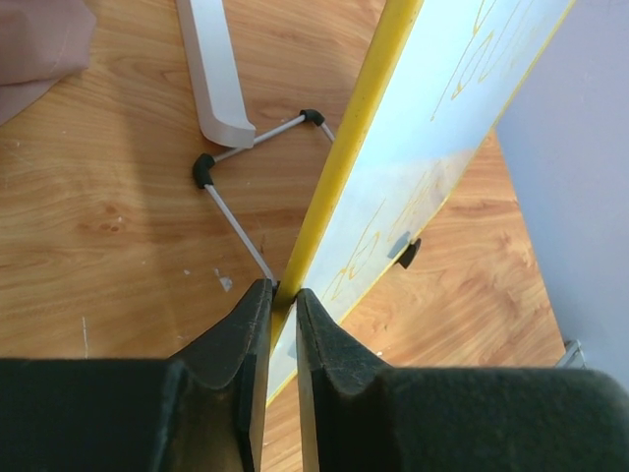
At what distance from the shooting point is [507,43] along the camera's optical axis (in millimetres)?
224

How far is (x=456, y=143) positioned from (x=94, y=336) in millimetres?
239

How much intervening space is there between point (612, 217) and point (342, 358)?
79.7 centimetres

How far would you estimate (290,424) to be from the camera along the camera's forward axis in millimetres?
285

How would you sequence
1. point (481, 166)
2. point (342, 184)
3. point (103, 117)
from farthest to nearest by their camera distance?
point (481, 166), point (103, 117), point (342, 184)

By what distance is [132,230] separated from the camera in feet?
0.788

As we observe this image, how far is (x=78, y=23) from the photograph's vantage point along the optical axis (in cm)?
21.3

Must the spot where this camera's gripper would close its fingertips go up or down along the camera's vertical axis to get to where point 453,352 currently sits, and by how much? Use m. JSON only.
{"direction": "down", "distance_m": 0.104}

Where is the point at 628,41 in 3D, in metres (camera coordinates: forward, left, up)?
(0.688, -0.483, 0.300)

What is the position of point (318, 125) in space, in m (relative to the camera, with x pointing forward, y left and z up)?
(0.391, -0.003, 0.101)

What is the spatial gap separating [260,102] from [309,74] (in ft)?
0.277

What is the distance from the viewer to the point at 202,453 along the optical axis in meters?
0.047

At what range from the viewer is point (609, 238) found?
72.4 cm

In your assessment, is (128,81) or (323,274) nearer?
(323,274)

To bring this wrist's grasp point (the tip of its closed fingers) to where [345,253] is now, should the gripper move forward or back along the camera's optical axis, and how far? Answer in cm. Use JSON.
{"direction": "forward", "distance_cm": 3.2}

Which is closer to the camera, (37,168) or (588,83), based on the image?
(37,168)

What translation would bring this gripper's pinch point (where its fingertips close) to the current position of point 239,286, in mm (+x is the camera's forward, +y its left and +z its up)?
(136, 40, -14)

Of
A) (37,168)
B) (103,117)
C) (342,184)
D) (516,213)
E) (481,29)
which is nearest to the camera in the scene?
(342,184)

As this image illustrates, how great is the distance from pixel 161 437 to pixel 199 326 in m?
0.233

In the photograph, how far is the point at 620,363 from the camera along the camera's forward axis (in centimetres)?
73.2

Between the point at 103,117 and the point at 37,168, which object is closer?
the point at 37,168

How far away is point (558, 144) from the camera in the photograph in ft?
2.495

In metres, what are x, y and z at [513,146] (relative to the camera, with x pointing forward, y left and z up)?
(0.807, -0.365, 0.166)

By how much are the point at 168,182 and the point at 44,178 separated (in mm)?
72

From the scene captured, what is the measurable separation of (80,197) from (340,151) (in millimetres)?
176

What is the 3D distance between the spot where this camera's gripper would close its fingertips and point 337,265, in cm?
3.8

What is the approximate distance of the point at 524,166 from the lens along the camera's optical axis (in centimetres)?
79.9
